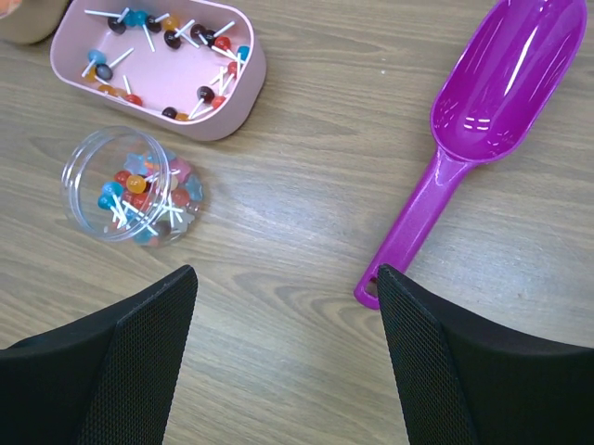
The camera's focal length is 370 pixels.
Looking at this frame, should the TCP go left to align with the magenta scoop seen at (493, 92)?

No

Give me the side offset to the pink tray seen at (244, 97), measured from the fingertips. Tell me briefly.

For the pink tray seen at (244, 97): 3.6 cm left.

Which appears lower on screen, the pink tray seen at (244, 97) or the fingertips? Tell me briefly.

The fingertips are lower in the picture.

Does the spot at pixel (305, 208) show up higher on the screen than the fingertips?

Yes.

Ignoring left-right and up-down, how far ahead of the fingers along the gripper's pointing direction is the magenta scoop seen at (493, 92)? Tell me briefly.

Roughly 13.3 cm.

